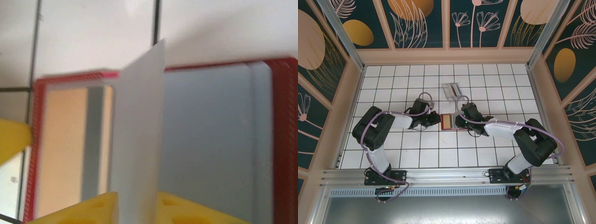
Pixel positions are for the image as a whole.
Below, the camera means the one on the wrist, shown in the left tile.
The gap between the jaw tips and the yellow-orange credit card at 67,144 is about 2.7 in.
